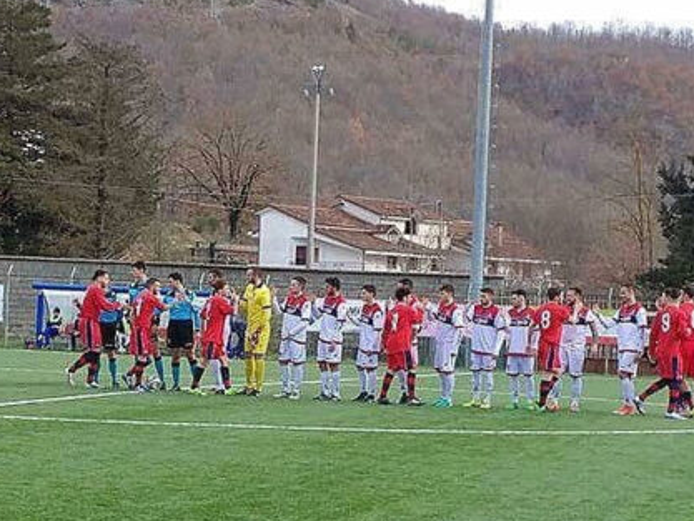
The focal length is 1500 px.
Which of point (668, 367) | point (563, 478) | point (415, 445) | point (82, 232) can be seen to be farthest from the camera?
point (82, 232)

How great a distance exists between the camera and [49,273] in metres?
44.0

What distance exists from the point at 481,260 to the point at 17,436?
16905mm

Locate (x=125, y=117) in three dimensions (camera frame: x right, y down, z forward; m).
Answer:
(-10.38, -6.71, 69.95)

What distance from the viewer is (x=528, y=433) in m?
19.2

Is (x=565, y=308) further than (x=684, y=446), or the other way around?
(x=565, y=308)

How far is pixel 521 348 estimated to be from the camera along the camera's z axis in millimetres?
24468

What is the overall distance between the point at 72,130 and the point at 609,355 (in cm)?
2894

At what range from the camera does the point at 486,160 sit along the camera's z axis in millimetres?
31001

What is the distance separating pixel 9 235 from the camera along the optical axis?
2520 inches

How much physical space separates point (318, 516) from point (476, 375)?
13.5 meters

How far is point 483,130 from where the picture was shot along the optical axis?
101 feet

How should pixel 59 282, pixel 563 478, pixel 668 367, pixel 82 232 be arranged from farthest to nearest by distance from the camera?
1. pixel 82 232
2. pixel 59 282
3. pixel 668 367
4. pixel 563 478

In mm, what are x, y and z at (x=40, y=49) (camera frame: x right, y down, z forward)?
(-13158, -9087, 63959)

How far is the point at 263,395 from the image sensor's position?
24.7m

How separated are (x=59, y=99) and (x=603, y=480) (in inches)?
2087

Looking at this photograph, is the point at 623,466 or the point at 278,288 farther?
the point at 278,288

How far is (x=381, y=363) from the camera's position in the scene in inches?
1458

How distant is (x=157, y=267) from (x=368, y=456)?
96.6 ft

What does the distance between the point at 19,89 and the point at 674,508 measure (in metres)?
53.6

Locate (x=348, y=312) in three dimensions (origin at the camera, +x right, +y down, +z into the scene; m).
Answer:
(0.03, 0.90, 26.13)

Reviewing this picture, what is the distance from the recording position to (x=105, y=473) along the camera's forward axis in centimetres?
1314

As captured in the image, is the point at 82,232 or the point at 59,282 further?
the point at 82,232
